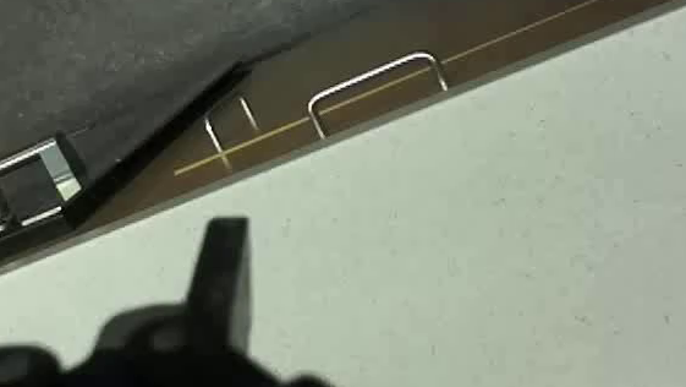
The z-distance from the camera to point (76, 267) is 65.7 cm.
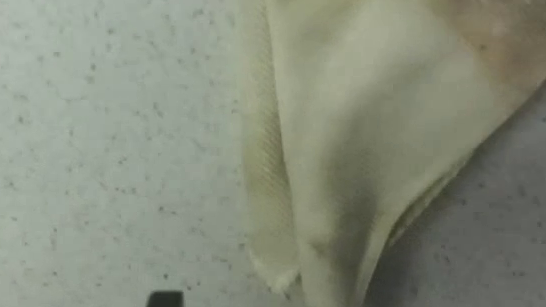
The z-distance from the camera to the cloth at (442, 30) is 23.7 cm.
